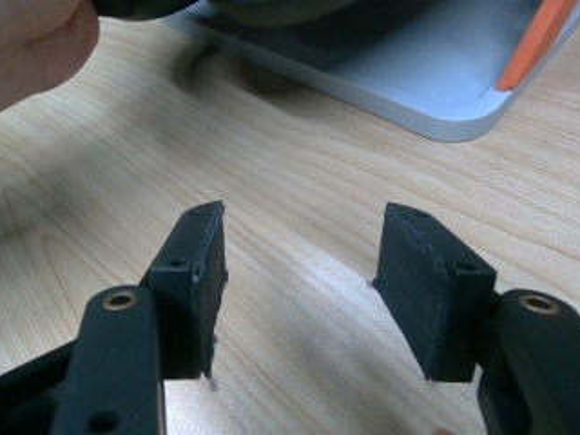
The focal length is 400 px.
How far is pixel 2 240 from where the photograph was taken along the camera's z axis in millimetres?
176

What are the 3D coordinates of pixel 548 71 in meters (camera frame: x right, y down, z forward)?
(0.125, -0.071, 0.199)

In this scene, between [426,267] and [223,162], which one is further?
[223,162]

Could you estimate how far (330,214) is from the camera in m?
0.165

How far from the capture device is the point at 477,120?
0.555 ft

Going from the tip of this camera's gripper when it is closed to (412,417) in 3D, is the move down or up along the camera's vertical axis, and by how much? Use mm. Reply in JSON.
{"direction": "down", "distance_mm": 53}

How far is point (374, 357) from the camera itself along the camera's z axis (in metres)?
0.131

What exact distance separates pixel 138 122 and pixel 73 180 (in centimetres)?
4.8

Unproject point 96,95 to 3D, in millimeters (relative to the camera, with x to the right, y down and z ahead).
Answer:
(-119, -75, 234)

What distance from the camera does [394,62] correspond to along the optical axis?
20.3 cm

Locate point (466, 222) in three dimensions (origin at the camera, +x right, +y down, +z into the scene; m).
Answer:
(0.068, 0.002, 0.156)

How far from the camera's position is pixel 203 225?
8.7 centimetres

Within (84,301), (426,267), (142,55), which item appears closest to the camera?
(426,267)

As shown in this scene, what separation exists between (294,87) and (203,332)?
0.169 metres

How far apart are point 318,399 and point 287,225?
0.222ft

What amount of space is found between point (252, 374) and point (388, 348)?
0.046m

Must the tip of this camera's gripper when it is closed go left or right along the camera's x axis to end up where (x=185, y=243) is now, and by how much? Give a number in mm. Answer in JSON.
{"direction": "left", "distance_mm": 22}

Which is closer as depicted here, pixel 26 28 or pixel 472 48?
pixel 26 28

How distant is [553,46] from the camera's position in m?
0.194

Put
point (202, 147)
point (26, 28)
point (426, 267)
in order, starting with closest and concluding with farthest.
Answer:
point (426, 267)
point (26, 28)
point (202, 147)

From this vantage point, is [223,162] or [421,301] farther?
[223,162]

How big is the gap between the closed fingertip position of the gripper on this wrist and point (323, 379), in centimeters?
5.0

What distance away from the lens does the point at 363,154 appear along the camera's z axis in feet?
0.598

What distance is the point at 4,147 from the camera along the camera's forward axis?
21.5 centimetres

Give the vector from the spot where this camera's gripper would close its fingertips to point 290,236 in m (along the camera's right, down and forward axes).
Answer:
(-0.001, 0.001, 0.048)

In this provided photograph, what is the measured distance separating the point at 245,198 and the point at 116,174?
0.232 ft

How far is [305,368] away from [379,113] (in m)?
0.122
